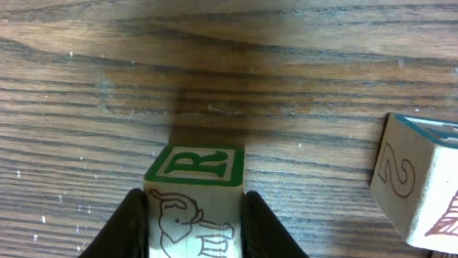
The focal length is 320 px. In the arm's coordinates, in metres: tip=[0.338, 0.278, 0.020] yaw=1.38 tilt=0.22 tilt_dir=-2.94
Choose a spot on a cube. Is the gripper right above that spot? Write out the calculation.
Cube: at (447, 186)
Going straight down, the gripper lands at: (204, 207)
Error right in the picture ≈ 0.064 m
Error up in the picture ≈ 0.012 m
Picture right, in the arm's axes = (cos(yaw), sin(yaw)) = (cos(1.38), sin(1.38)) = (0.190, 0.982)
Picture up, in the arm's axes = (-sin(yaw), cos(yaw)) = (-0.982, 0.190)
Move = error right × picture right + error up × picture up = 0.064 × (0.190, 0.982) + 0.012 × (-0.982, 0.190) = (0.000, 0.065) m
Target = tip + move = (0.338, 0.278) + (0.000, 0.065) = (0.338, 0.343) m
Length of the move = √(0.000² + 0.065²) = 0.065 m
Lined up (within 0.02 m)? 0.065 ≥ 0.02, so no
